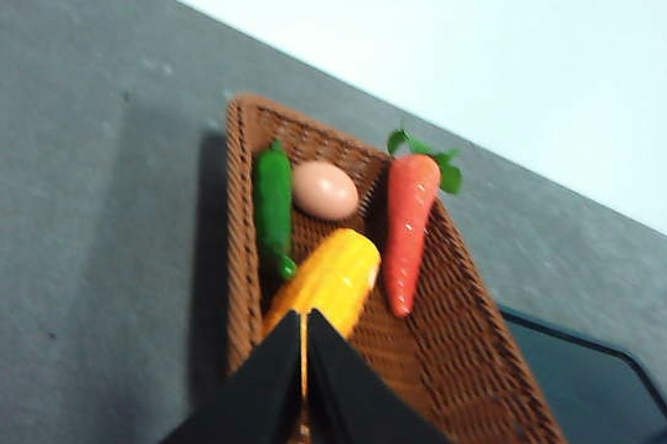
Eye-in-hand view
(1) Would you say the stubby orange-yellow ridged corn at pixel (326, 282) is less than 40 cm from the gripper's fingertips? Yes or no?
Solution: yes
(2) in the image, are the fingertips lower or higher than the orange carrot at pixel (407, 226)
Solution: lower
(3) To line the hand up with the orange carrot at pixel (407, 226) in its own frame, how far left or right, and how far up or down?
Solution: right 7.7 cm; down 10.5 cm
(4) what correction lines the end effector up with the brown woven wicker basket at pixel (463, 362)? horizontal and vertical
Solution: right 10.0 cm; down 15.8 cm
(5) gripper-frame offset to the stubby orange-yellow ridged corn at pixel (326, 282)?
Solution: right 1.1 cm; down 8.7 cm; forward 17.0 cm
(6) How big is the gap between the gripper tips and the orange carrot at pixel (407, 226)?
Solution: 31.2 cm
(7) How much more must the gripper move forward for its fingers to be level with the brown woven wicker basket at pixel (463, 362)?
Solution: 19.3 cm
